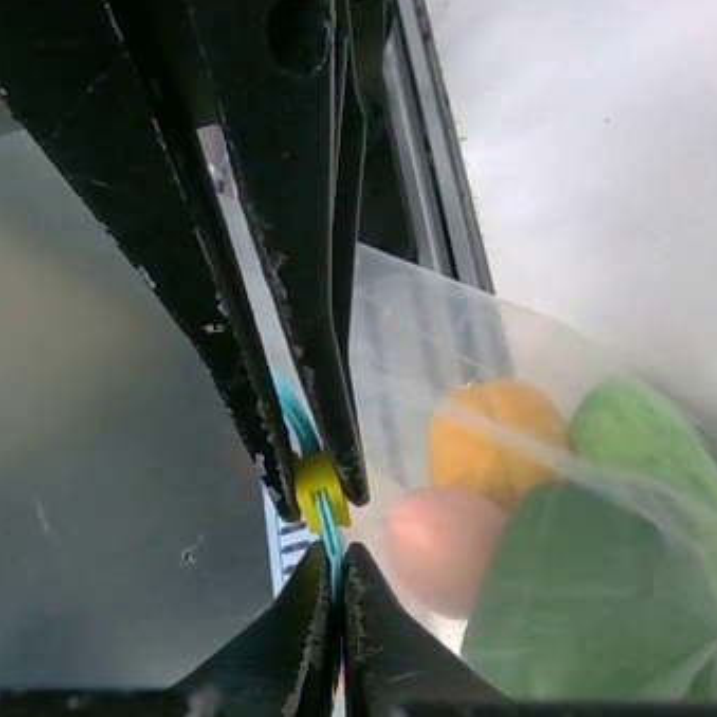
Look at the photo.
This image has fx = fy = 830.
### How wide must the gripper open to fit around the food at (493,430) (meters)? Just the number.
0.06

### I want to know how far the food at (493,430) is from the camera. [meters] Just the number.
0.39

